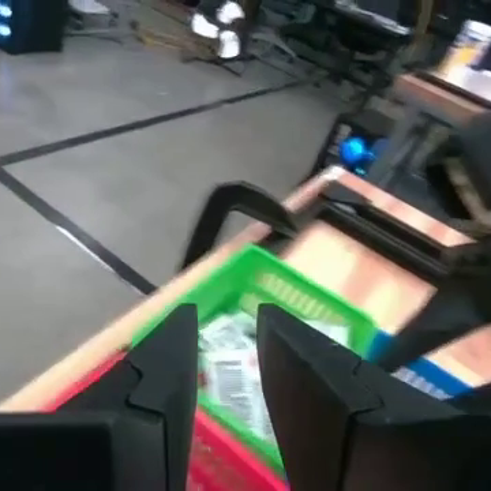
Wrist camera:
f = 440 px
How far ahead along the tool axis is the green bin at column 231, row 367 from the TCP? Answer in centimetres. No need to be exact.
15
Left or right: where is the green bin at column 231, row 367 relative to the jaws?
right
